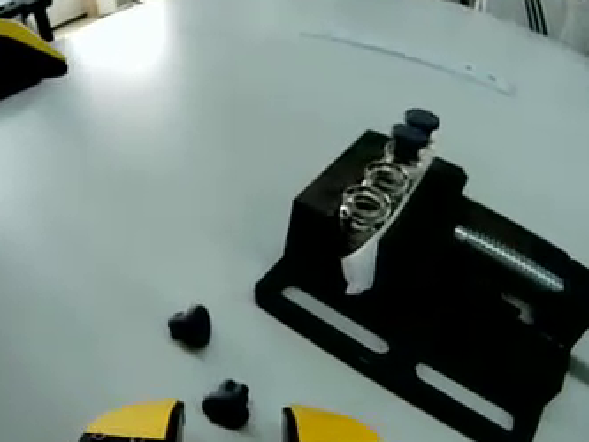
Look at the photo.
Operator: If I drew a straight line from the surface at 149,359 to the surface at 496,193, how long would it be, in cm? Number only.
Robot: 24.5
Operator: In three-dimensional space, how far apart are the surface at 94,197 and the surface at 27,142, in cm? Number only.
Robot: 13.7
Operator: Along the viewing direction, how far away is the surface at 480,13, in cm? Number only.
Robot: 78.1
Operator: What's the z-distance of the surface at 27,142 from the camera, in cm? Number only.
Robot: 27.8
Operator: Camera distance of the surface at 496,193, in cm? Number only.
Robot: 24.5
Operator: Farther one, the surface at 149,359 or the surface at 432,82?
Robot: surface at 432,82
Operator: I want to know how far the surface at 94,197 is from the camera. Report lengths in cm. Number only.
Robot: 22.5
